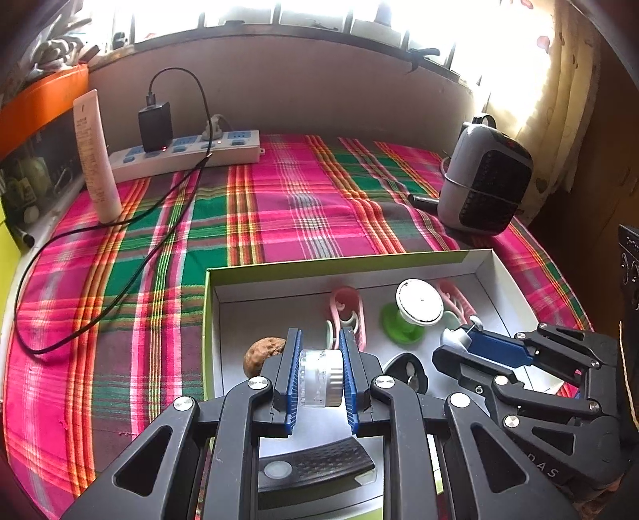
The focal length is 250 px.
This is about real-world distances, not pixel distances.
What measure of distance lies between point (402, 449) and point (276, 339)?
0.093 m

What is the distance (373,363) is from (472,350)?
0.303 feet

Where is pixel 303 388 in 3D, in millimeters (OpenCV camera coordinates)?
(-7, 50, 97)

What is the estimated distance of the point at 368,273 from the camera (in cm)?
17.1

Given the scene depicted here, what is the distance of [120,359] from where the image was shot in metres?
0.118

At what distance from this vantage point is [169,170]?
0.265 metres

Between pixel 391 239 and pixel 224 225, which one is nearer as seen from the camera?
pixel 224 225

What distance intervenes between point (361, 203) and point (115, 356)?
0.267 metres

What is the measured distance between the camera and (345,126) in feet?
1.476

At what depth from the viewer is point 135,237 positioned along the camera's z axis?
0.613ft

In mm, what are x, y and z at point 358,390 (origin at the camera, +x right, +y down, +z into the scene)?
(13, 40, 75)

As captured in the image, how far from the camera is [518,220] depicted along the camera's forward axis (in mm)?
354

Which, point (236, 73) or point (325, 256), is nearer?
point (325, 256)

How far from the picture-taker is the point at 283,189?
26.3 centimetres

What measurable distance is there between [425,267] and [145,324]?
8.47 inches

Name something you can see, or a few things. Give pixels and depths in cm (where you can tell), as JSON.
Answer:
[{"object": "small clear round light", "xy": [320, 378]}, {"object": "white power strip", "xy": [188, 154], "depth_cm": 26.1}, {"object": "walnut", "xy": [264, 354]}, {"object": "white tube", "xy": [98, 156]}, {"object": "grey fan heater", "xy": [483, 176], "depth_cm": 20.2}]

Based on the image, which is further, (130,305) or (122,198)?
(122,198)

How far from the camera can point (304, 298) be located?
17.1cm
